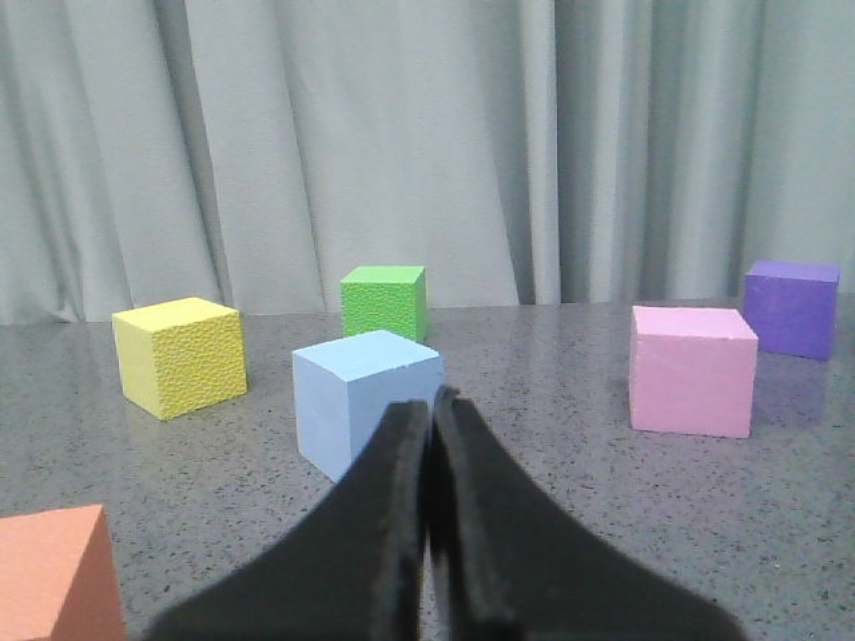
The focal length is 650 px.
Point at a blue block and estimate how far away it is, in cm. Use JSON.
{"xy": [365, 401], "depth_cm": 31.9}
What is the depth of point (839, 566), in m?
0.263
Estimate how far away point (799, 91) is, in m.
0.633
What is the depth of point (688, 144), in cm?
63.9
